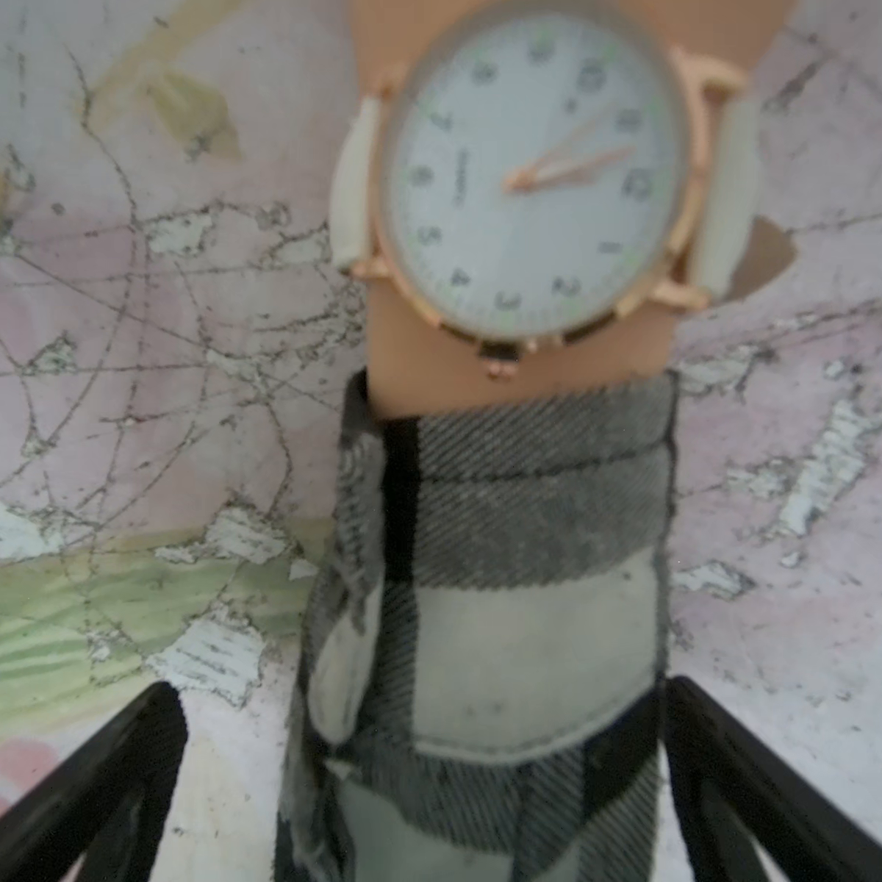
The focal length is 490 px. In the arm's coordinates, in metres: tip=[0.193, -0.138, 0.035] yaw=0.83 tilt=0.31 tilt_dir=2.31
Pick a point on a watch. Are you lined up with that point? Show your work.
Watch: pixel (534, 176)
Where the gripper would land: (420, 646)
Error right in the image ≈ 0.013 m
Error up in the image ≈ 0.082 m
Image right, in the arm's axes = (cos(yaw), sin(yaw)) = (cos(0.83), sin(0.83)) = (0.675, 0.738)
Image up, in the arm's axes = (-sin(yaw), cos(yaw)) = (-0.738, 0.675)
Move = error right × image right + error up × image up = 0.013 × (0.675, 0.738) + 0.082 × (-0.738, 0.675) = (-0.052, 0.065) m
Target = tip + move = (0.193, -0.138) + (-0.052, 0.065) = (0.141, -0.073) m
Distance to move = √((-0.052)² + 0.065²) = 0.083 m
Lined up (within 0.02 m)? 0.083 ≥ 0.02, so no
